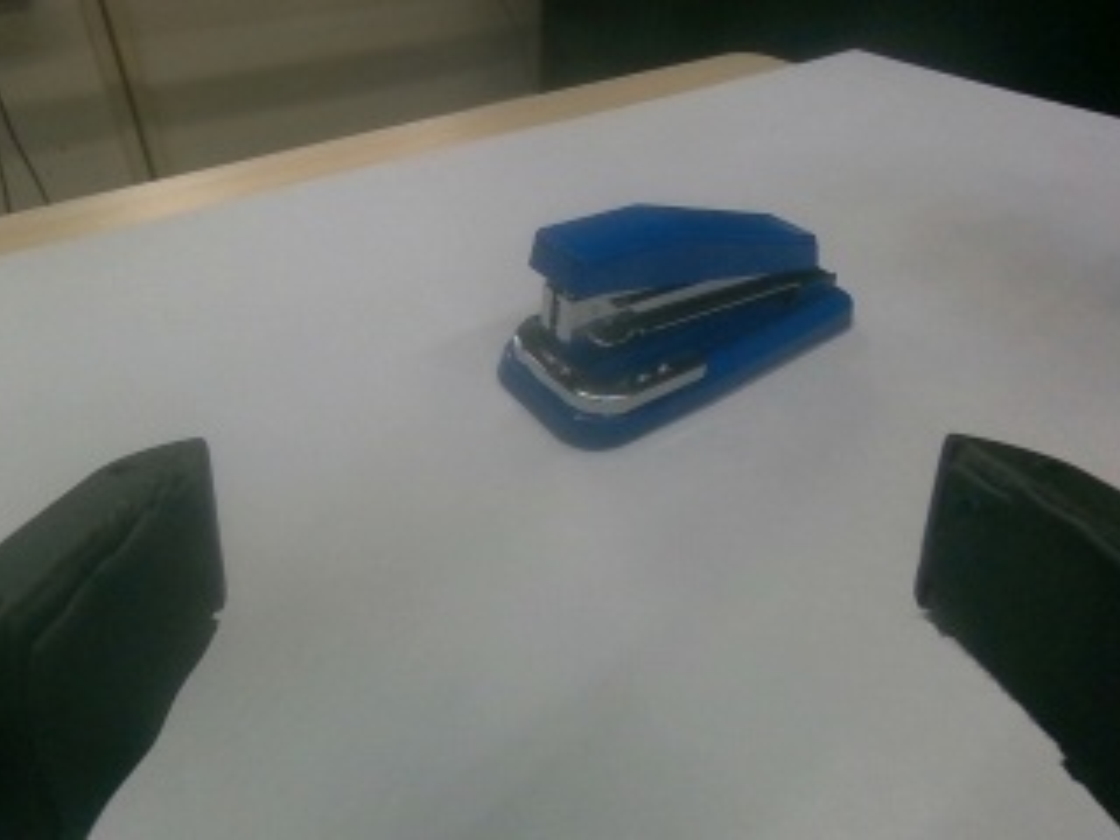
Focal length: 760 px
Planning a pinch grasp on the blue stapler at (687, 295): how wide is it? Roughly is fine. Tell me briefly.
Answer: Looks like 7 centimeters.
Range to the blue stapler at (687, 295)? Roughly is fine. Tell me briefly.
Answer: 25 centimeters from the camera.
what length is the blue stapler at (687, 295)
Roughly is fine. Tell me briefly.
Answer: Roughly 12 centimeters at its longest.
